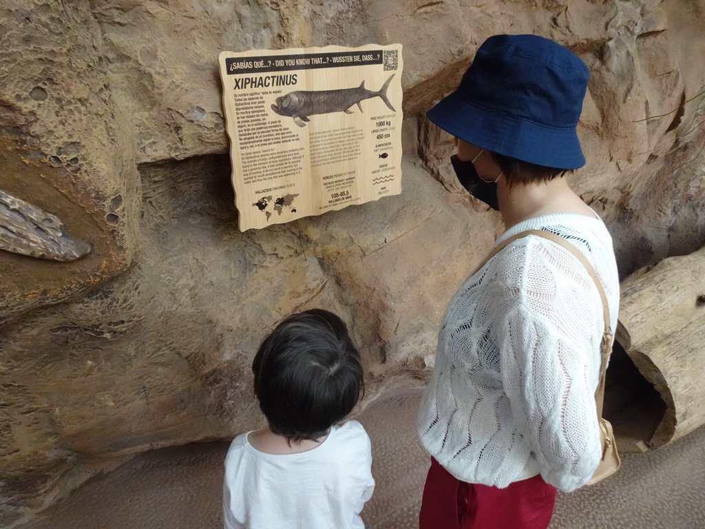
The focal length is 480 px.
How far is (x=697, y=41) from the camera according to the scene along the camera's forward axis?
3223mm

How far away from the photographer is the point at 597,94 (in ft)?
10.1

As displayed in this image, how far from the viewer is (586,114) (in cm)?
310

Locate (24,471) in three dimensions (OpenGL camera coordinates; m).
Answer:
(-1.37, -0.86, -1.99)

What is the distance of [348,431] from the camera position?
4.23 feet

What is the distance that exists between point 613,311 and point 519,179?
37cm

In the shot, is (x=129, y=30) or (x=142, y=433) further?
(x=142, y=433)

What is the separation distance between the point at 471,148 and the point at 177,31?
1106mm

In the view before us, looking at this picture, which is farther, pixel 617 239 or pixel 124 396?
pixel 617 239

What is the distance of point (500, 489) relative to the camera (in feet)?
4.08

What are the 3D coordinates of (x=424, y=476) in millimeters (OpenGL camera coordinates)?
(366, -1076, -2430)

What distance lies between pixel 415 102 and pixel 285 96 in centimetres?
95

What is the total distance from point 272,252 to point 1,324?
1.06 m

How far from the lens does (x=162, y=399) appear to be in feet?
6.94

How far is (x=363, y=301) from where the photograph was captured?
2.51m

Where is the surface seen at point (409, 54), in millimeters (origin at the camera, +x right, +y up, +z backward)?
(254, 939, -2133)

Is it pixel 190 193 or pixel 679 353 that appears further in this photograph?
pixel 679 353

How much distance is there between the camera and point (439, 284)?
265 centimetres

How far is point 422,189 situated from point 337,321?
4.95 feet

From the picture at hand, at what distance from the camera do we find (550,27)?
8.58 ft

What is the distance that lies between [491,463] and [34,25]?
1.58 m

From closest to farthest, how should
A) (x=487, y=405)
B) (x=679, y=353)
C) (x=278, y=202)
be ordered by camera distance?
1. (x=487, y=405)
2. (x=278, y=202)
3. (x=679, y=353)

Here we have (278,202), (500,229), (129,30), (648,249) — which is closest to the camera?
(129,30)
